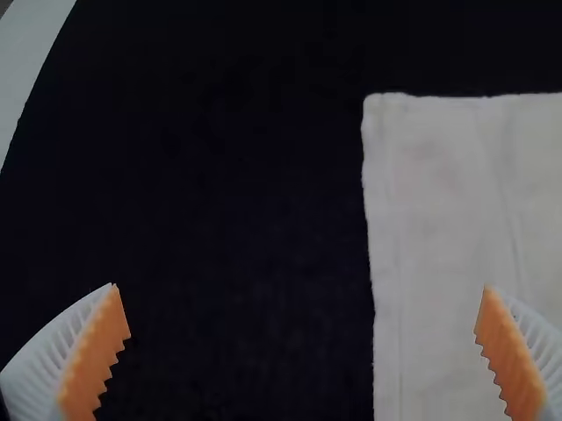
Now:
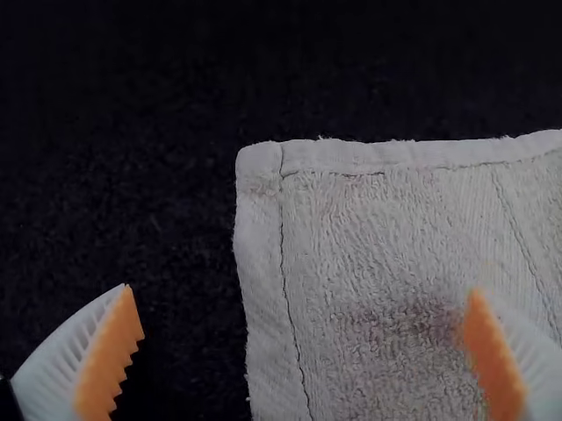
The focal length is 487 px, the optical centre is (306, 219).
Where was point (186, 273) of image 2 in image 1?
[340, 142]
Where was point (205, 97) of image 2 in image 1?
[348, 86]
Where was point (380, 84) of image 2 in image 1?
[424, 81]
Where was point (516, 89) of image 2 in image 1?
[494, 82]
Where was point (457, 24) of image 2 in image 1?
[467, 55]
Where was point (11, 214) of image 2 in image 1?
[259, 124]
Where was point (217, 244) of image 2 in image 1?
[353, 133]
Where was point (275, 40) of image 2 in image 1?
[378, 65]
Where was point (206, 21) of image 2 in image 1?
[347, 56]
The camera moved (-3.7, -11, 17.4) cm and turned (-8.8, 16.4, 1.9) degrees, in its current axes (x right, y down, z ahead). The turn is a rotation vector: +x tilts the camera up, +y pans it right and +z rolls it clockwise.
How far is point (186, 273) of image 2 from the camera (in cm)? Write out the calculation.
In image 1: (340, 142)
Lens distortion: small
Without the rotation = (340, 142) rotated by (8.8, -16.4, -1.9) degrees = (193, 61)
Parallax in y = 61 - 273 = -212 px
Pixels from centre = 61 - 219 = -158 px
Depth = (focal length * move down - pixels from centre * move ahead) / parallax = (487 * (-11) - (-158) * 17.4) / (-212) = (-5357 - (-2749.2)) / (-212) = -2607.8 / (-212) = 12.3 cm
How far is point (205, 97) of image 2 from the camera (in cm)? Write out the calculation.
In image 1: (348, 86)
Lens distortion: too large to triangulate
Depth ~ 14.2 cm
